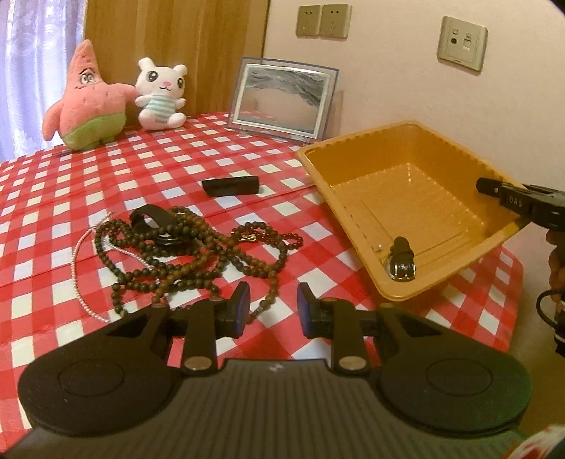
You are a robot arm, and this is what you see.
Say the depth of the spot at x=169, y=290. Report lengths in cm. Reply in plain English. Looking through the camera, the spot at x=169, y=290 is about 20 centimeters away.
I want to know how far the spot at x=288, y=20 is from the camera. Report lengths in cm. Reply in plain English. From the lens, the spot at x=288, y=20 is about 54 centimeters away.
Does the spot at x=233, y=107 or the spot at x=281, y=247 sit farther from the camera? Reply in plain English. When the spot at x=233, y=107 and the spot at x=281, y=247 are compared by camera distance, the farther is the spot at x=233, y=107.
